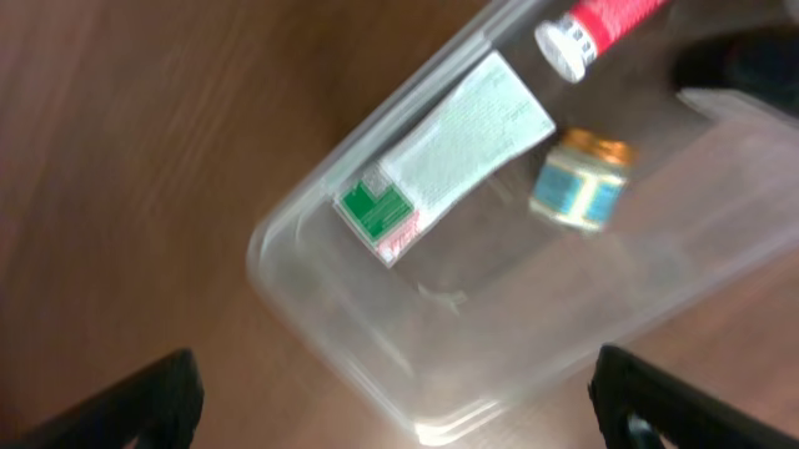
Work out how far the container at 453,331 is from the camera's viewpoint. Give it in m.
around 0.282 metres
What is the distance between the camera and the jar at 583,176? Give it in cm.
around 19.8 centimetres
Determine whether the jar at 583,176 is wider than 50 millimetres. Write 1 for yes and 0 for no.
0
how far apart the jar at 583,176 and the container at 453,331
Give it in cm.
around 14.0 centimetres
